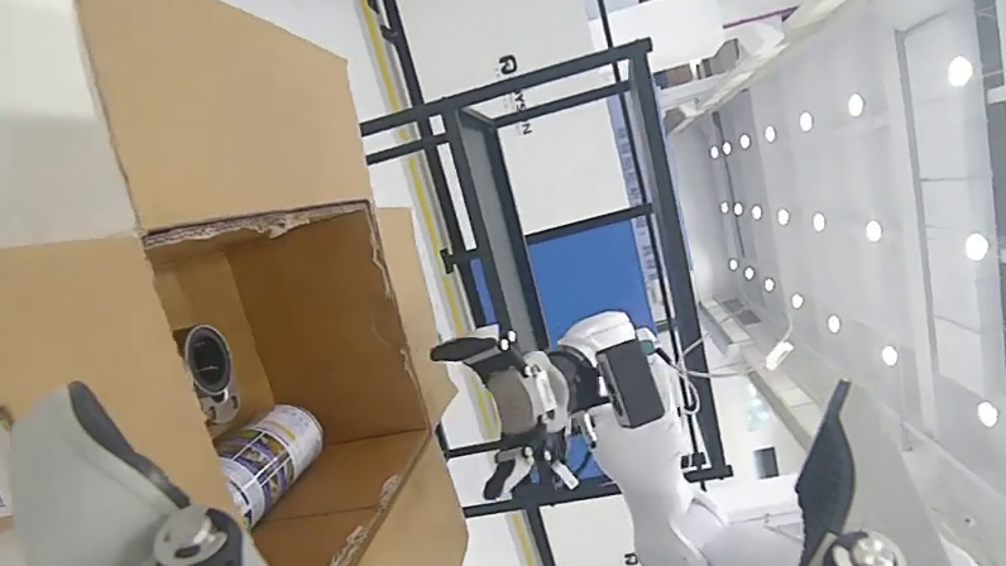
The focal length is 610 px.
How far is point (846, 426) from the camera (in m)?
0.109
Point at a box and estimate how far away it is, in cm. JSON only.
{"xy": [350, 547], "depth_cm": 41.5}
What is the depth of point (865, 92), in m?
5.227
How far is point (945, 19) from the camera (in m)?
4.397
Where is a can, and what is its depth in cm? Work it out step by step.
Location: (266, 455)
Opposite edges: (236, 431), (293, 482)
Apparent size = sqrt((293 - 236)**2 + (482 - 431)**2) = 76 px
Real size ~ 6.1 cm
Distance from the camera = focal length * real size / apparent size = 610 * 6.1 / 76 = 49.0 cm
